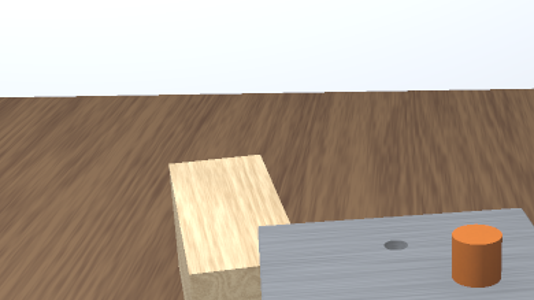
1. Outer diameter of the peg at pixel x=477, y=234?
13 mm.
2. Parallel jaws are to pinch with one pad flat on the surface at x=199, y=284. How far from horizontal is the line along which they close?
0 degrees.
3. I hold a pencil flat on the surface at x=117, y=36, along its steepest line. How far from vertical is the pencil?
0 degrees.
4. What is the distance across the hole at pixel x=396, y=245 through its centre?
7 mm.
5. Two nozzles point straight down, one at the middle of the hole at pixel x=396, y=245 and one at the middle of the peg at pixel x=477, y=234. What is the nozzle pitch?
30 mm.
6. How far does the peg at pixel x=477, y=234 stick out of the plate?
12 mm.
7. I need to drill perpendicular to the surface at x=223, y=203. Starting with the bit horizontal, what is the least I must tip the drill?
90 degrees.
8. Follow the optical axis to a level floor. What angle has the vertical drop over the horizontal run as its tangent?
19 degrees.
